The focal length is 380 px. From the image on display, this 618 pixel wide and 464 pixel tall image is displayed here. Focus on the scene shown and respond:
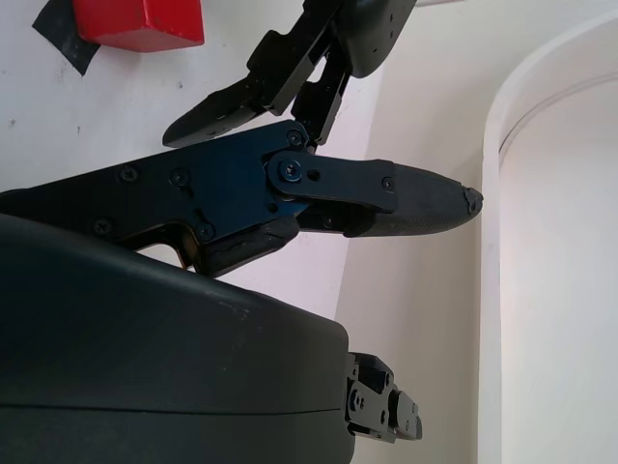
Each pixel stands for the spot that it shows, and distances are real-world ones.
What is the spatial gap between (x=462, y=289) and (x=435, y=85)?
578 mm

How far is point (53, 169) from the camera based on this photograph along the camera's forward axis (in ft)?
0.611

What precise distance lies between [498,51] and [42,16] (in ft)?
3.689

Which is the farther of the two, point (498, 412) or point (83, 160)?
point (498, 412)

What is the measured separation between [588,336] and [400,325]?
0.336m

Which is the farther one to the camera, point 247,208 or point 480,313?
point 480,313

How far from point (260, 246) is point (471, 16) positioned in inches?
51.16

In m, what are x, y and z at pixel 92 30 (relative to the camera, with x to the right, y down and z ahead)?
(-0.114, -0.102, 0.190)

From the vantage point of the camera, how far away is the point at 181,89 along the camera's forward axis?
26.9 centimetres

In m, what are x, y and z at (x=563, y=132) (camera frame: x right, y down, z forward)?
(0.590, -0.240, 0.902)

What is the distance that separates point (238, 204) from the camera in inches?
3.31

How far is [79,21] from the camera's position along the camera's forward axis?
0.190 m

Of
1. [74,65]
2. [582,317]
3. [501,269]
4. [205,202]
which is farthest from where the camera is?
[501,269]

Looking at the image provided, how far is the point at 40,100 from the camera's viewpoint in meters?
0.178

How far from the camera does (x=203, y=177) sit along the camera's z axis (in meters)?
0.082

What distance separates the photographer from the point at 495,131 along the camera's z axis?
0.816 m

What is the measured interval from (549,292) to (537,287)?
0.91 inches

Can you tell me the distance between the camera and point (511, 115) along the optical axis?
0.928 metres

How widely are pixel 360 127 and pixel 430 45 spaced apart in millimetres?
546

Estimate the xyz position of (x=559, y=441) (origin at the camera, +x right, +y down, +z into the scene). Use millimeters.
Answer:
(404, 347, 627)

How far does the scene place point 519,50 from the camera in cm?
100.6

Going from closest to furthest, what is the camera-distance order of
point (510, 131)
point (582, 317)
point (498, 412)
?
point (498, 412) < point (582, 317) < point (510, 131)
